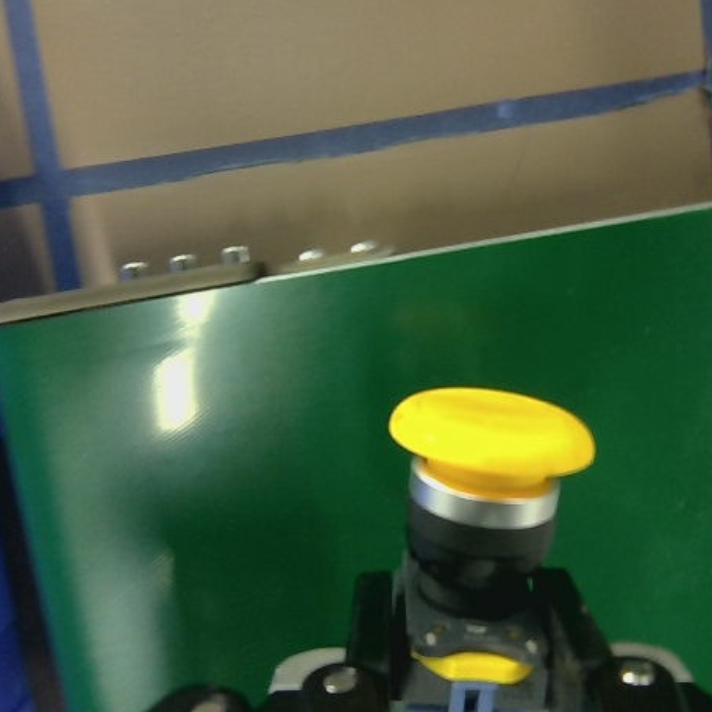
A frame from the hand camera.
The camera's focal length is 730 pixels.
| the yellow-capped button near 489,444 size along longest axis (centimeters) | 3.7 |
